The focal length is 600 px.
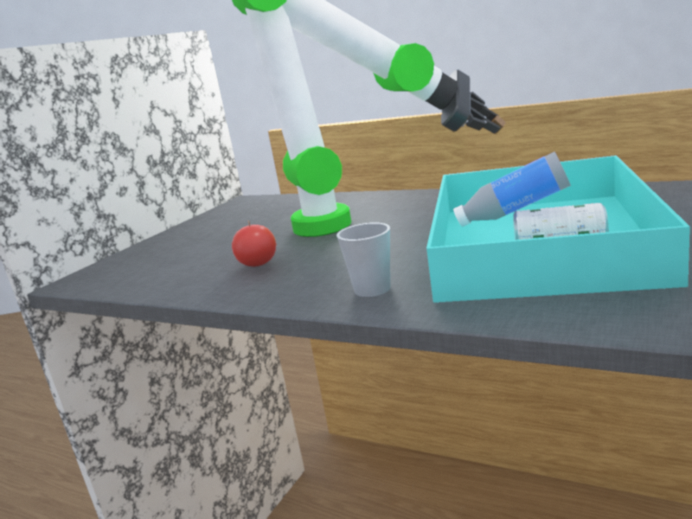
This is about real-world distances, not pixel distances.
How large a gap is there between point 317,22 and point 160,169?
0.527 meters

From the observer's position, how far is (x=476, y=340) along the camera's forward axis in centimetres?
68.4

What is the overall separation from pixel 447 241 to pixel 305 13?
47.0 cm

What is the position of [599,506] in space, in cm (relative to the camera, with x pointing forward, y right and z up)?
(159.6, 67.4, -65.8)

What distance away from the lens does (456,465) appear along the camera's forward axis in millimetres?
1833

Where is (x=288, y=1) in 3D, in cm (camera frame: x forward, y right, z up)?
(102.8, -9.9, 44.3)

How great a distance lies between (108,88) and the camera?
1238 mm

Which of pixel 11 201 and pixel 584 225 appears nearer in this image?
pixel 584 225

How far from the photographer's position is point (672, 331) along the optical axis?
2.034 feet

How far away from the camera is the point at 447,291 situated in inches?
30.37

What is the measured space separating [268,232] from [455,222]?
333 mm

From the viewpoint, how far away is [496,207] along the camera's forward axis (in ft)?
2.782

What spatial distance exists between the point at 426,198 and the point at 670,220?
58.7cm

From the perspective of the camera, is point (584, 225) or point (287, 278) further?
point (287, 278)

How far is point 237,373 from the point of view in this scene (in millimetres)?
1622

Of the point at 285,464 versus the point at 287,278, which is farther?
the point at 285,464

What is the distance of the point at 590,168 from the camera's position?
1059mm
